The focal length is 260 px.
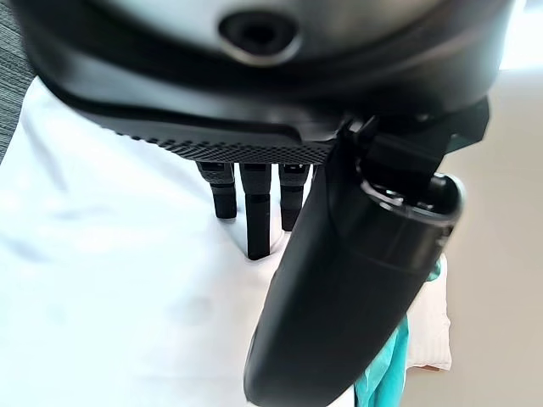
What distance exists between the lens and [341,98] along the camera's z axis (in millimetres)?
51

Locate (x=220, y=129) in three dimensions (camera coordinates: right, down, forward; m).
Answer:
(-0.015, -0.020, 0.061)

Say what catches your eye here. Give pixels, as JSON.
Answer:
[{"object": "teal garment", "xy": [386, 373]}]

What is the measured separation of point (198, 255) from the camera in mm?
174

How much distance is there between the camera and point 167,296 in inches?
6.56

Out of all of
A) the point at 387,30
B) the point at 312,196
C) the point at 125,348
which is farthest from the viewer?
the point at 125,348

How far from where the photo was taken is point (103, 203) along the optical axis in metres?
0.179

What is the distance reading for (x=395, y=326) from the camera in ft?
0.214

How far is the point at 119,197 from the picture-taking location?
0.591ft

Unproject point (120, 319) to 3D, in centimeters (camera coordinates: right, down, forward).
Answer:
(-10.3, 6.7, 16.3)

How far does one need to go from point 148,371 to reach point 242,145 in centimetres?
16.4

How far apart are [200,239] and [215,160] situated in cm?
10.2

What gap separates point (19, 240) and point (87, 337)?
0.087 meters

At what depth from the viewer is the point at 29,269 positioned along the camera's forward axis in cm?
17.2

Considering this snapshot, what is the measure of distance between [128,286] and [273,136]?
0.156 meters

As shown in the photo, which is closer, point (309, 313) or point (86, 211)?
point (309, 313)

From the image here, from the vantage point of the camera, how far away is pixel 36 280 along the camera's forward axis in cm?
17.1

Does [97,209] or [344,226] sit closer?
[344,226]
